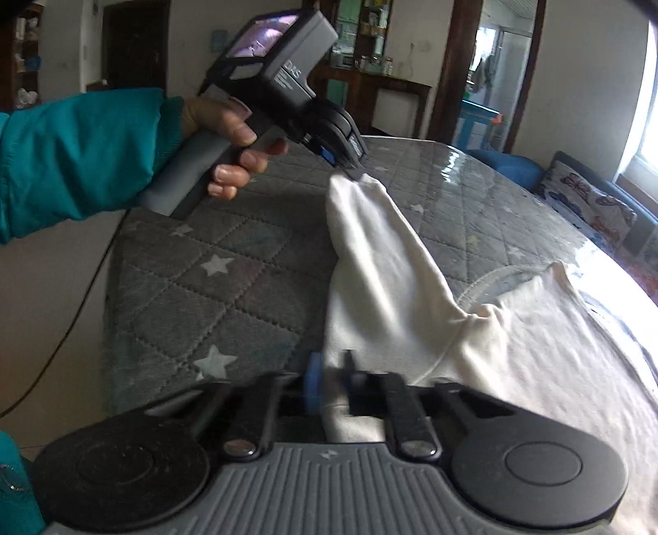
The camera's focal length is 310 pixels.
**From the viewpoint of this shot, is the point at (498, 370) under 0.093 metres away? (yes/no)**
No

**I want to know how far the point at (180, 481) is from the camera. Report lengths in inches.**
~1.7 inches

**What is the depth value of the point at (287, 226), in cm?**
~27.1 centimetres

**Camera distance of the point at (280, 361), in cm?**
~16.8 centimetres

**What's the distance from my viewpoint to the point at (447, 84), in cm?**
~202.8 centimetres

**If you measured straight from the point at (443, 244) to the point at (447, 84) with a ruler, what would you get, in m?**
~2.554 metres

